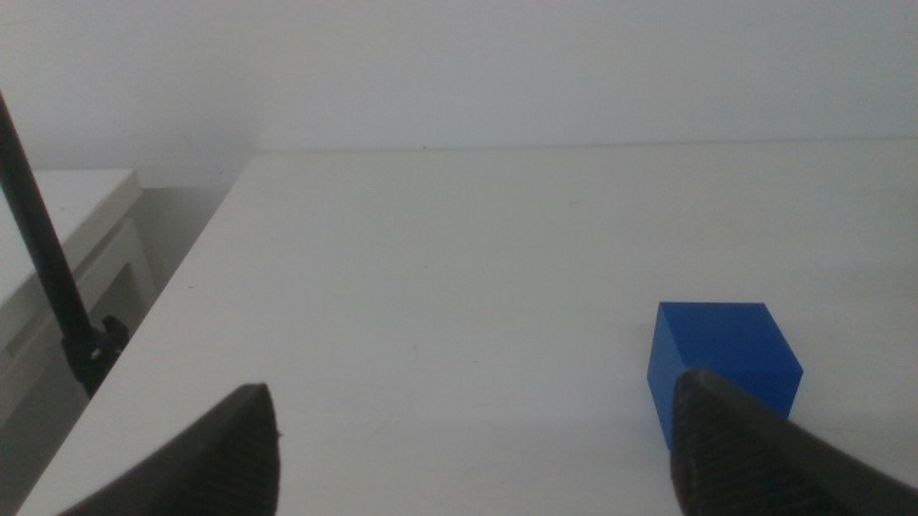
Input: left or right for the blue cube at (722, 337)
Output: right
